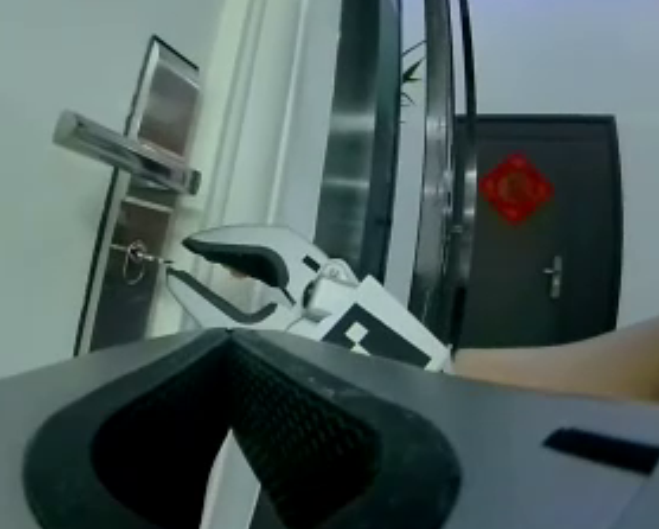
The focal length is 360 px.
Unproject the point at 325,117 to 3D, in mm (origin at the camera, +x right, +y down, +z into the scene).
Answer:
(2, -250, 592)

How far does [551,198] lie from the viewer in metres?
3.13

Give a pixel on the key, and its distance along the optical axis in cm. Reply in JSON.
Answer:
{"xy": [138, 259], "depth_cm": 28.7}

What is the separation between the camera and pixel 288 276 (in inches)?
9.71

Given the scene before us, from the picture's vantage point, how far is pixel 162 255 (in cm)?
31.1

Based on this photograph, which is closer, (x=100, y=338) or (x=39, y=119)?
(x=39, y=119)

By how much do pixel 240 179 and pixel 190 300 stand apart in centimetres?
16.4

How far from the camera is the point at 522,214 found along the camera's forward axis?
3.19 meters

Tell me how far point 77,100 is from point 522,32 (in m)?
4.23

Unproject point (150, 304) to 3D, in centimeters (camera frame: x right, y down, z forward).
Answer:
(-16.1, 4.4, 31.0)

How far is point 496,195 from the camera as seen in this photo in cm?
325.1

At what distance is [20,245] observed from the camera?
189 mm

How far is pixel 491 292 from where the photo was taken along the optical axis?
3.25 meters

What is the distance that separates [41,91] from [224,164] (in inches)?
7.67

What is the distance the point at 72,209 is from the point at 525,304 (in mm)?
3519

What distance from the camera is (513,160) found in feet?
10.52

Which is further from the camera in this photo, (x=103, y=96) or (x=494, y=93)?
(x=494, y=93)

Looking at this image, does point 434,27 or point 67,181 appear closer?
point 67,181
